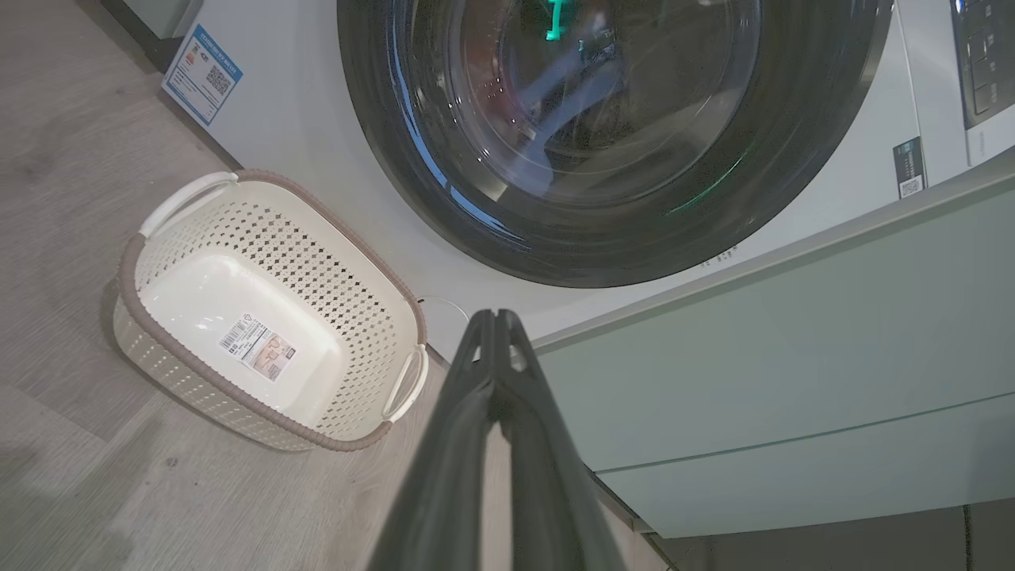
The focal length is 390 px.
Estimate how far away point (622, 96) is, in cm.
40.8
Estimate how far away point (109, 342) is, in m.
0.377
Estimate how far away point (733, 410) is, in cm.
66.2
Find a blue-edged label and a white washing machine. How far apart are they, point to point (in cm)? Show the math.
Blue-edged label: pixel (206, 74), depth ≈ 46.8 cm
White washing machine: pixel (568, 149), depth ≈ 45.5 cm
Difference across the image ≈ 45.5 cm
Depth difference = 46.8 − 45.5 = 1.3 cm
Total distance = √(difference across the image² + depth difference²) = √(45.5² + 1.3²) = 45.5 cm
